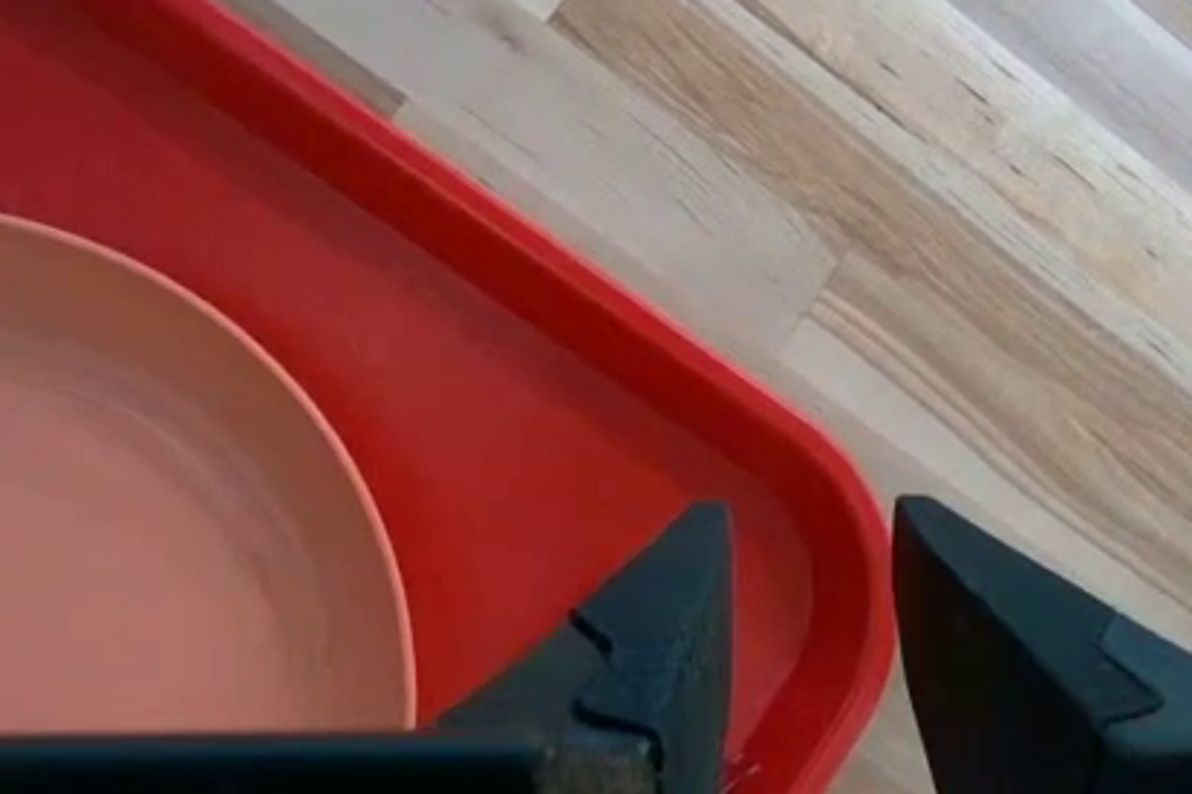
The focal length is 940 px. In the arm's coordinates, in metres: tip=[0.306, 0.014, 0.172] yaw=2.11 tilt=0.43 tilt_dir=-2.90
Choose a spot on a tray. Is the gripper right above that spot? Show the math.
Tray: pixel (27, 82)
Going straight down, the gripper lands at: (686, 463)
Offset right in the picture ≈ -0.189 m
Offset up in the picture ≈ 0.109 m
Picture right, in the arm's axes = (cos(yaw), sin(yaw)) = (cos(2.11), sin(2.11)) = (-0.513, 0.858)
Picture up, in the arm's axes = (-sin(yaw), cos(yaw)) = (-0.858, -0.513)
Move = offset right × picture right + offset up × picture up = -0.189 × (-0.513, 0.858) + 0.109 × (-0.858, -0.513) = (0.003, -0.218) m
New position = tip + move = (0.306, 0.014) + (0.003, -0.218) = (0.309, -0.204) m
Distance to move = √(0.003² + (-0.218)²) = 0.218 m
Lined up (within 0.02 m)? 0.218 ≥ 0.02, so no
